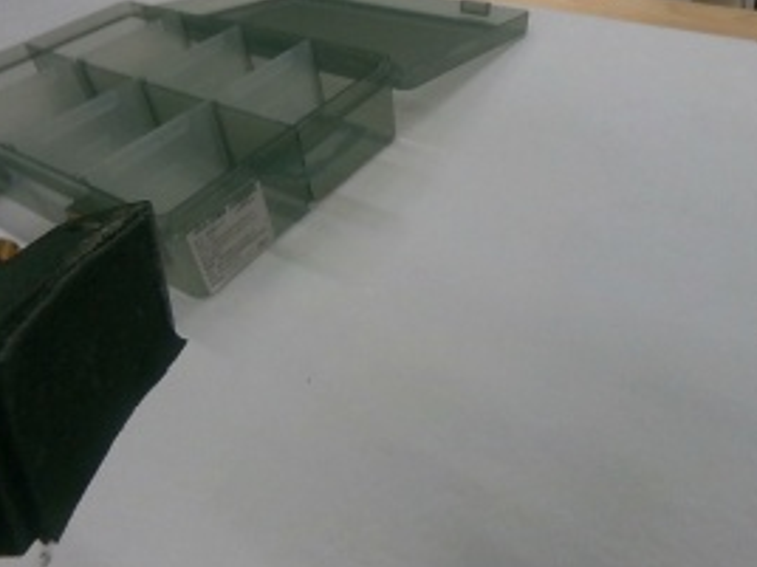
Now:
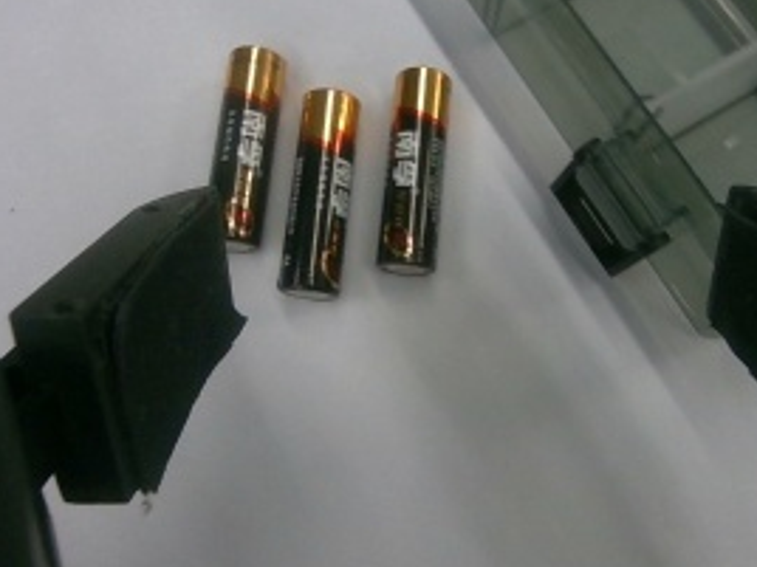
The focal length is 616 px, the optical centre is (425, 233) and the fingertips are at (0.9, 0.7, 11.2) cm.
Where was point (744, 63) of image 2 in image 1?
[138, 147]
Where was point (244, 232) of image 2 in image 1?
out of view
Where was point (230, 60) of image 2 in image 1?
out of view
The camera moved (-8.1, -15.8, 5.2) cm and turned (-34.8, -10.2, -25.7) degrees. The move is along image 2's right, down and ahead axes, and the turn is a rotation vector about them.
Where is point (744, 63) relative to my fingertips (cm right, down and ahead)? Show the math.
Same point in image 1: (138, 147)
Lens distortion: small
With the camera's turn undone = (138, 147) rotated by (34.8, 10.2, 25.7) degrees = (363, -451)
Shift in y = -451 − 63 = -514 px
Pixels from centre = -451 − 233 = -684 px
Depth = (focal length × move down − pixels from centre × move ahead) / shift = (616 × (-15.8) − (-684) × 5.2) / (-514) = (-9732.8 − (-3556.8)) / (-514) = -6176 / (-514) = 12.0 cm
Right of the camera = (x − centre x) × depth / focal length = (744 − 425) × 12.0 / 616 = 6.2 cm
Down from the camera = (y − centre y) × depth / focal length = (63 − 233) × 12.0 / 616 = -3.3 cm
From the fingertips = (right, down, depth) − fingertips = (6.2, -3.3, 12.0) − (0.9, 0.7, 11.2) = (5.3, -4.0, 0.8) cm
Would closing now pinch that exact spot? no
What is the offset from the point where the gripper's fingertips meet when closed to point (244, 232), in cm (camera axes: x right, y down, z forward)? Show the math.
Same point in image 1: out of view, so can't triangulate
Depth by eye ≈ 14.0 cm
Right of the camera = (x − centre x) × depth / focal length = (244 − 425) × 14.0 / 616 = -4.1 cm
Down from the camera = (y − centre y) × depth / focal length = (232 − 233) × 14.0 / 616 = 0.0 cm
From the fingertips = (right, down, depth) − fingertips = (-4.1, 0.0, 14.0) − (0.9, 0.7, 11.2) = (-5.0, -0.7, 2.8) cm
Would closing now pinch that exact spot? no
